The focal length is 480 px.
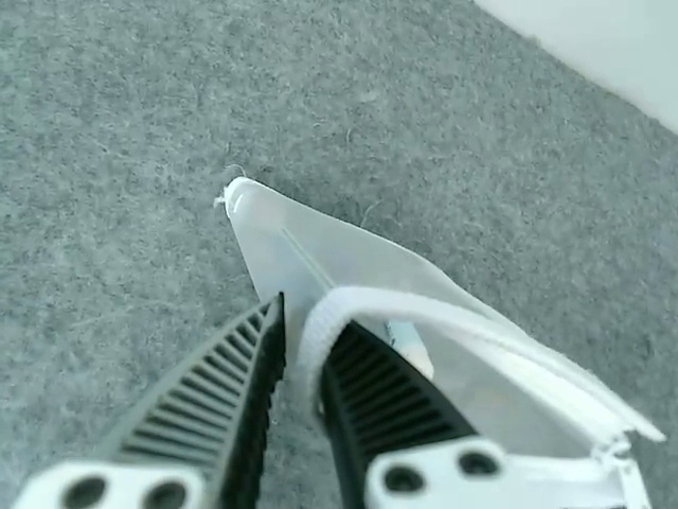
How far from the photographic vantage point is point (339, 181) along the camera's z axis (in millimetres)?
315

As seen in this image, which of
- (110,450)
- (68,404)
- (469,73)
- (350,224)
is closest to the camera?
(110,450)

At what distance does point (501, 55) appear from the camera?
38.2 cm

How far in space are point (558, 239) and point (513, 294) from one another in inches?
2.46

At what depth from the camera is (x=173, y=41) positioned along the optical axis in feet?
0.98

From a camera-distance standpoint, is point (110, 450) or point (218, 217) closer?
point (110, 450)

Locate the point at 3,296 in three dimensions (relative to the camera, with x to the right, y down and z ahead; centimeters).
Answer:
(-17.2, 1.8, 24.4)

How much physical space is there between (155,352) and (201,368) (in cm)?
17.9

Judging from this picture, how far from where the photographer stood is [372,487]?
7.0 cm

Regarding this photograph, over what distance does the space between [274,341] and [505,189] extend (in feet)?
0.94

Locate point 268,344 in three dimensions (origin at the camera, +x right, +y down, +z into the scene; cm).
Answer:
(-1.7, 2.0, 11.4)

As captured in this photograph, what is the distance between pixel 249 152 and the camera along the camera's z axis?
29.9cm

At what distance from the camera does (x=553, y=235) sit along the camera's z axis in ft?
1.19

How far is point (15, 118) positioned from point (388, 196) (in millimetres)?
222

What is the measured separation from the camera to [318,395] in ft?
0.36

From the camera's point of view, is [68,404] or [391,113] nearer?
[68,404]

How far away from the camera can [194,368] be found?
0.10 metres
